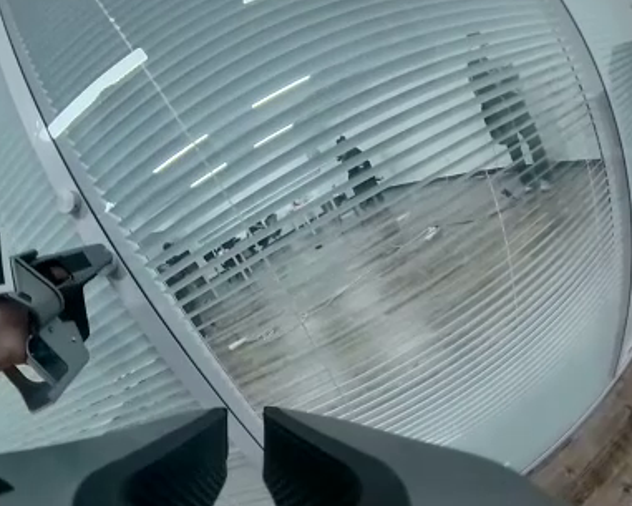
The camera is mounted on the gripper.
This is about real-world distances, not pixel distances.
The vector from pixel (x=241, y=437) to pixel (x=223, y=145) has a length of 42.0cm.
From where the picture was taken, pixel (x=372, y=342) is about 36.1cm away.
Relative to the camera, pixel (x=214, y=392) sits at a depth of 29.4cm.
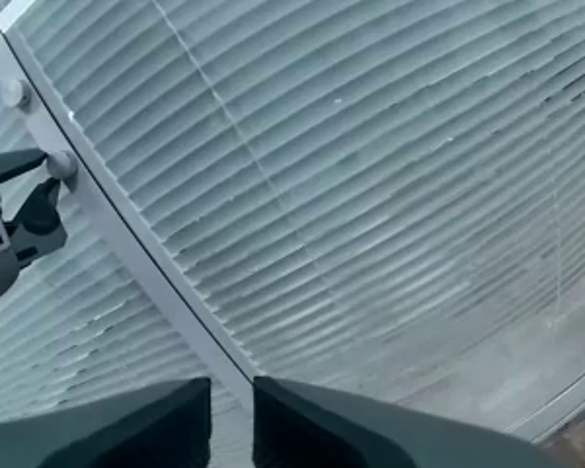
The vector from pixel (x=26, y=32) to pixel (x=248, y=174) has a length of 31.4cm.
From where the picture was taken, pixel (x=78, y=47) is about 23.2cm away.
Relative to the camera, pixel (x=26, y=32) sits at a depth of 20.9cm.
